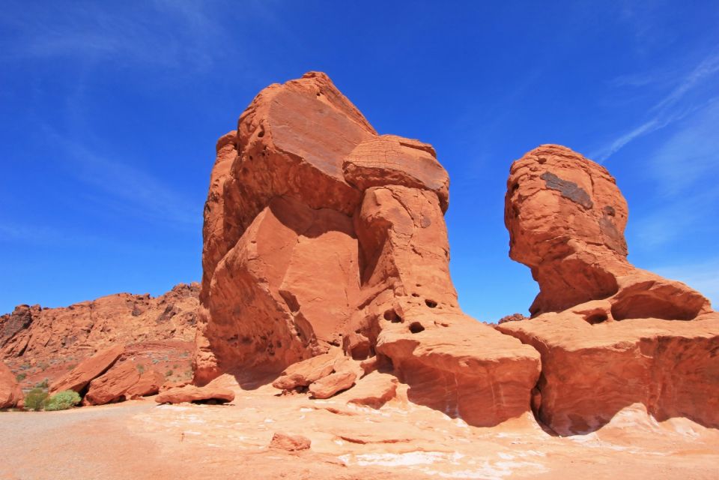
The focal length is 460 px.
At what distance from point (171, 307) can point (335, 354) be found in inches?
1581

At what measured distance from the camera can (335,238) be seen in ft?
44.3

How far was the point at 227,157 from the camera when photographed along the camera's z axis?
59.5 feet

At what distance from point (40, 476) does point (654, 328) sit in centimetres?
977

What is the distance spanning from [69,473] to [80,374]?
9261 millimetres

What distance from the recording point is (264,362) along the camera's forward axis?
1320 cm

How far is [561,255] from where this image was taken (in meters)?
11.2

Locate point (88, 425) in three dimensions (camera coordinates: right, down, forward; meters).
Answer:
(-3.76, 2.57, 6.38)

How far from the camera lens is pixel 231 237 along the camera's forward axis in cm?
1555

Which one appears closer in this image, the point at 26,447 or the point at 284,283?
the point at 26,447

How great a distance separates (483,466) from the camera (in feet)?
19.6

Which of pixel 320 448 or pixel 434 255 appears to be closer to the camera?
pixel 320 448

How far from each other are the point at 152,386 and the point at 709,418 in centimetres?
1329

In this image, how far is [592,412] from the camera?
8.29m

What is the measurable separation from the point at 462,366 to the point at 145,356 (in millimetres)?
33416

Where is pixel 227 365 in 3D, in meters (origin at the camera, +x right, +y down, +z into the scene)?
(-4.16, 3.94, 14.49)

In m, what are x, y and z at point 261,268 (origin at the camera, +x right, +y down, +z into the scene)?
(-2.65, 0.76, 12.40)

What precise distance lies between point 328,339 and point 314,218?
3.70m

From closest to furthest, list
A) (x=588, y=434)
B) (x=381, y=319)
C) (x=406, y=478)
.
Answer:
(x=406, y=478) < (x=588, y=434) < (x=381, y=319)

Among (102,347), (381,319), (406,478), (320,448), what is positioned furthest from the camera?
(102,347)

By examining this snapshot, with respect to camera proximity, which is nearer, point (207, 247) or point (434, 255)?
point (434, 255)

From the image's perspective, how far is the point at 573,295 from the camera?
11023 millimetres

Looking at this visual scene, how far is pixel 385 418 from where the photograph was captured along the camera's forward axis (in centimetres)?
790
